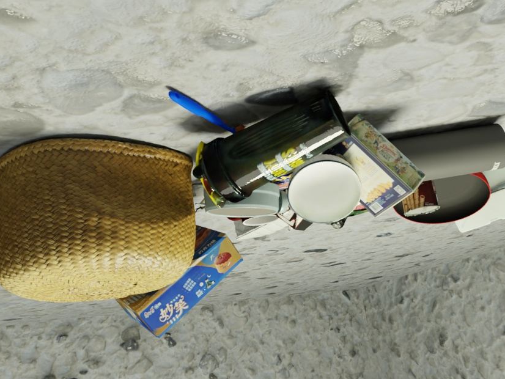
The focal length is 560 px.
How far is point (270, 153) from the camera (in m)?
0.732
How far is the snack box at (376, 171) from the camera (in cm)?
91.0
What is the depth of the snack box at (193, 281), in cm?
103.8
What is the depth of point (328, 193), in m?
0.870
